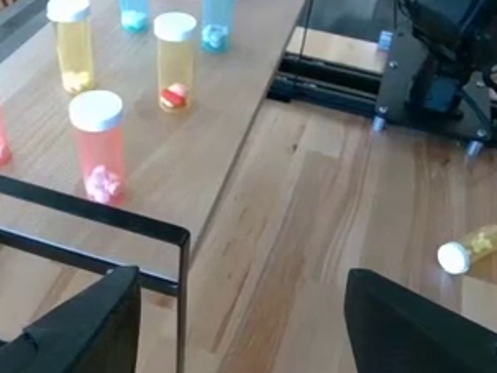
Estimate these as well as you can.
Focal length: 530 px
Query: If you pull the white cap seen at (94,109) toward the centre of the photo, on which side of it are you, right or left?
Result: Right
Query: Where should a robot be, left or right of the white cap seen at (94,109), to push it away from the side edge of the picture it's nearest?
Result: Left
